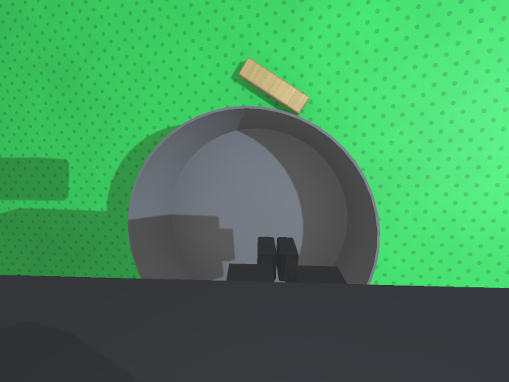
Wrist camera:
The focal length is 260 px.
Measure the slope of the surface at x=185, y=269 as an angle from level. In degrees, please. 78°
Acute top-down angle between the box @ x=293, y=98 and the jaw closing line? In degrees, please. 33°
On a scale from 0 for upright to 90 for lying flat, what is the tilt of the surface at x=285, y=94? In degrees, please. 90°
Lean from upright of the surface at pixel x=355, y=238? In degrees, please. 10°
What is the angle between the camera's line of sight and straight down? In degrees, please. 12°
